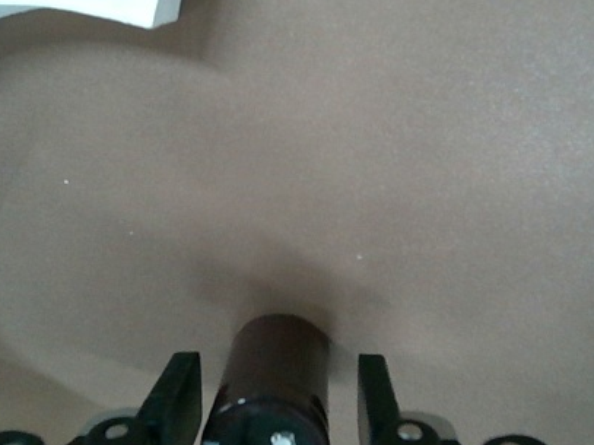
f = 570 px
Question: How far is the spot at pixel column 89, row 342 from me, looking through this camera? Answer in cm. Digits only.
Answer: 17

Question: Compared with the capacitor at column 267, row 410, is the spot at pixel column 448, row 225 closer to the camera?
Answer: Nope

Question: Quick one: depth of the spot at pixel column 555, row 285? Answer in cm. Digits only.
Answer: 16

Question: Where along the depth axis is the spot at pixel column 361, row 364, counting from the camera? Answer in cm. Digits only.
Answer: 15

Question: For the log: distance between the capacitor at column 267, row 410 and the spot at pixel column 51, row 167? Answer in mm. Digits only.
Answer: 91

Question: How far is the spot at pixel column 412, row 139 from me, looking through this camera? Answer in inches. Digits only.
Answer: 6

